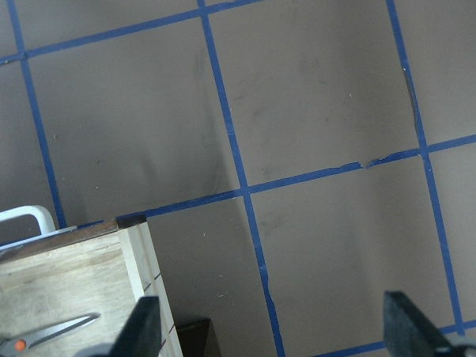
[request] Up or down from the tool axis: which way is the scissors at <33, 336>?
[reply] Shift down.
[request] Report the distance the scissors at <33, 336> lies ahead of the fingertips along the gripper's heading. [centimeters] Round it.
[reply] Looks like 19 cm.
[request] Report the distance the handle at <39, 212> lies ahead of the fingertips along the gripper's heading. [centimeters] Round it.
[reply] Looks like 17 cm.
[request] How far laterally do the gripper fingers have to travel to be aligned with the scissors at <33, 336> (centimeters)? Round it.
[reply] 22 cm left.
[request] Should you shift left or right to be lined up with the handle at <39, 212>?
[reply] Left for the handle at <39, 212>.
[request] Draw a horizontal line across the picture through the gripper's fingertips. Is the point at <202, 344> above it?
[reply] No.
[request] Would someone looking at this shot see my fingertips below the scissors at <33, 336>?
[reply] No.
